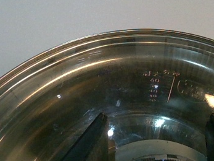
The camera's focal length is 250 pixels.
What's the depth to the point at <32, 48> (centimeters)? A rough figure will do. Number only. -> 37
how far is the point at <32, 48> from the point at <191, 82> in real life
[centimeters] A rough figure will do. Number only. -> 26
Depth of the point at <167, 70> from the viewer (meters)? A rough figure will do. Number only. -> 0.18
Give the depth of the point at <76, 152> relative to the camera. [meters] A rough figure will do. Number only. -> 0.08
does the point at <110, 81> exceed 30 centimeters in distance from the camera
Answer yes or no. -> No.
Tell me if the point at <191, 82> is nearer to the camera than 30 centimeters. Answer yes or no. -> Yes.
